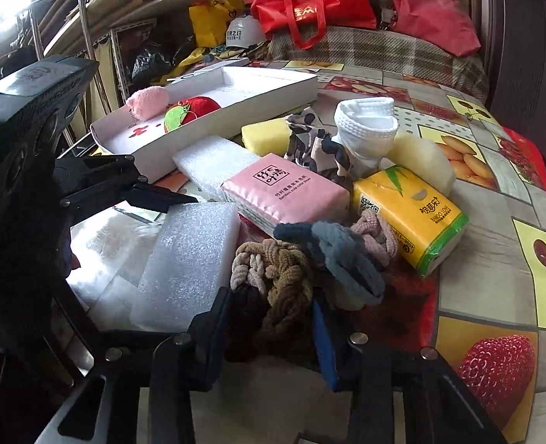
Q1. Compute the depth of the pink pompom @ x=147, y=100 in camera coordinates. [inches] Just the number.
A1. 13

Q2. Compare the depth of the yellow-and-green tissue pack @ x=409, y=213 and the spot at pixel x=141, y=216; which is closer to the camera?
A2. yellow-and-green tissue pack @ x=409, y=213

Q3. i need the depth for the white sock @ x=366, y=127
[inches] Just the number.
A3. 5

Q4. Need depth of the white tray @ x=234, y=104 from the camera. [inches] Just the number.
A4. 9

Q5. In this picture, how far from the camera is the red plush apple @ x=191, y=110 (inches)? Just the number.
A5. 9

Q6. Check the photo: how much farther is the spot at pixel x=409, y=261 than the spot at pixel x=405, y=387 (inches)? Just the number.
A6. 3

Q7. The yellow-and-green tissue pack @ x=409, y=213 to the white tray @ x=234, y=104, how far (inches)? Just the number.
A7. 8

